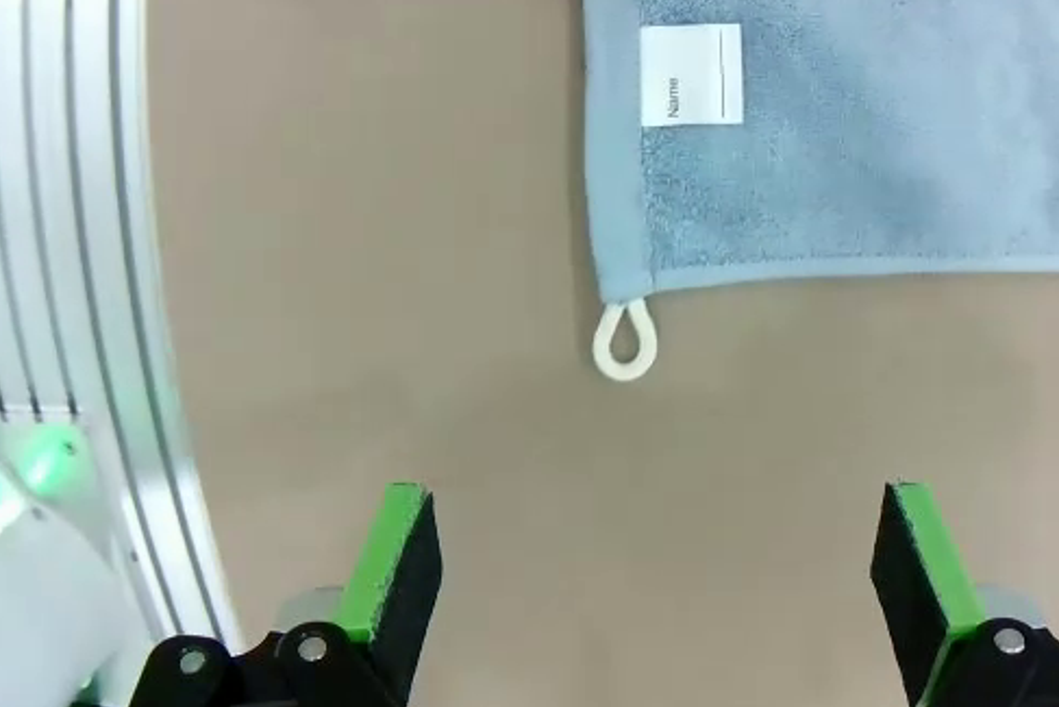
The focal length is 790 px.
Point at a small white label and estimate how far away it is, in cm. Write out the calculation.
Location: (688, 64)
Edge pixels: (639, 77), (739, 74)
Size in pixels = √((739 - 639)² + (77 - 74)²) = 100 px
Real size ≈ 3.3 cm
Depth = focal length × real size / size in pixels = 790 × 3.3 / 100 = 26.1 cm
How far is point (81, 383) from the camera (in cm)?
37.3
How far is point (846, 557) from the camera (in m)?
0.32
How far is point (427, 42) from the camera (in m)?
0.23
